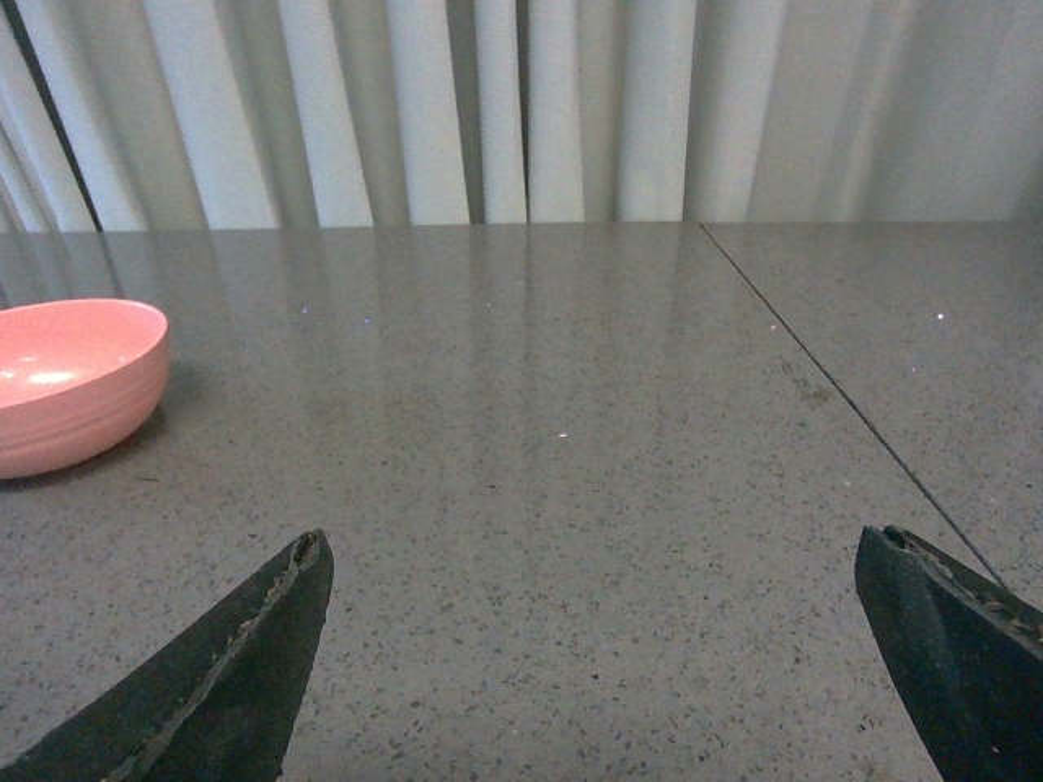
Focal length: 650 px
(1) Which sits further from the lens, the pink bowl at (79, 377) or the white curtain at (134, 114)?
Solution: the white curtain
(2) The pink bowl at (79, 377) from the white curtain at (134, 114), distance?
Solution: 460 mm
